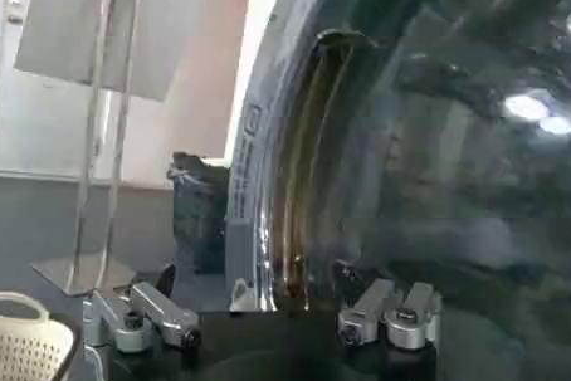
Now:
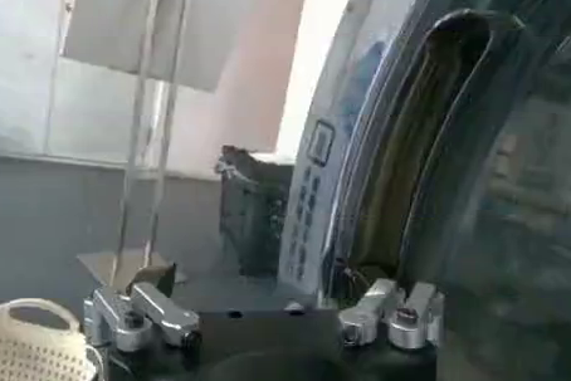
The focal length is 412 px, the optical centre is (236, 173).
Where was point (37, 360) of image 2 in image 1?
[8, 350]
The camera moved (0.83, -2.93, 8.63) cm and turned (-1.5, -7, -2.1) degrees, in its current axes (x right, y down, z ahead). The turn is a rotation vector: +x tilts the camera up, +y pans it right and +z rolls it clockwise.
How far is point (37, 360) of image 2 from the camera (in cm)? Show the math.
In image 1: (8, 350)
Lens distortion: small
Without the rotation = (8, 350) rotated by (1.5, 7, 2.1) degrees = (66, 321)
Disparity in y = 321 - 360 = -39 px
Pixels from centre = 321 - 173 = 148 px
Depth = (focal length · move down - pixels from centre · move ahead) / disparity = (412 · (-2.93) - 148 · 8.63) / (-39) = (-1207.16 - 1277.24) / (-39) = -2484.4 / (-39) = 63.7 cm
